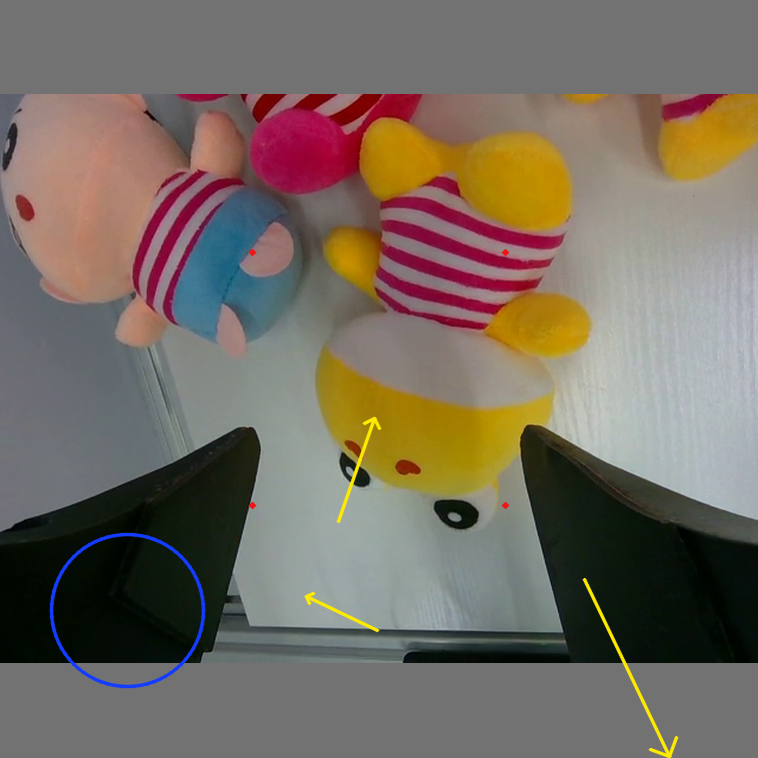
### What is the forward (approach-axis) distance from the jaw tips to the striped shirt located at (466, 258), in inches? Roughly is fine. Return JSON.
{"value_in": 3}

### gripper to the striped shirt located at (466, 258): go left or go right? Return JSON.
{"value": "right"}

